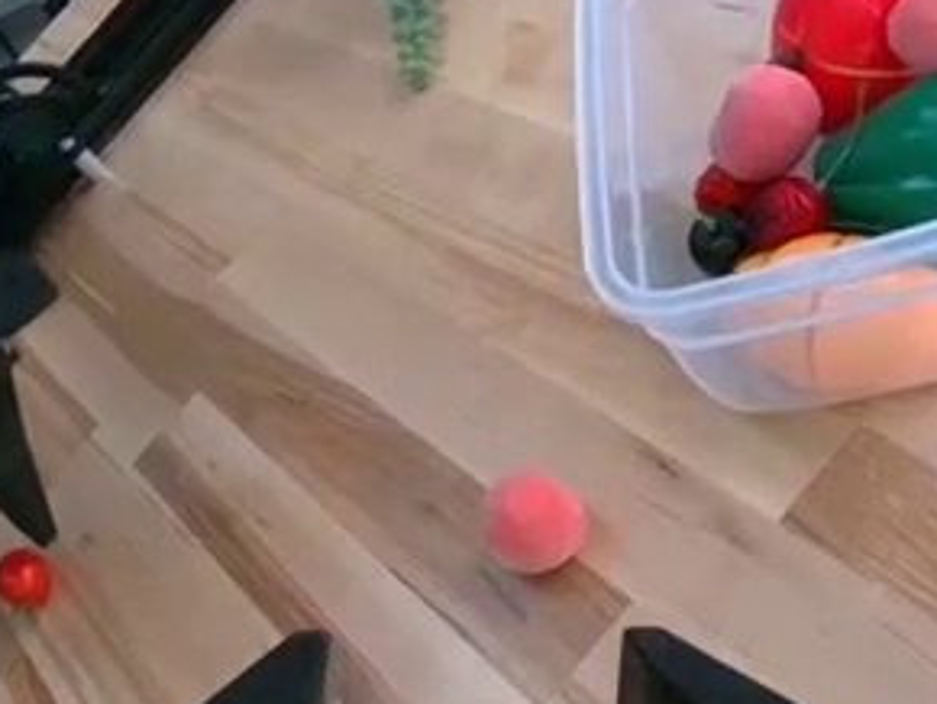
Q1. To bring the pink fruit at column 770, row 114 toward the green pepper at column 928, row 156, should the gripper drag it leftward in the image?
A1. No

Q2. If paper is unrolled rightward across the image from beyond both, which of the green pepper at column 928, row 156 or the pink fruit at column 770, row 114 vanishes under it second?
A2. The green pepper

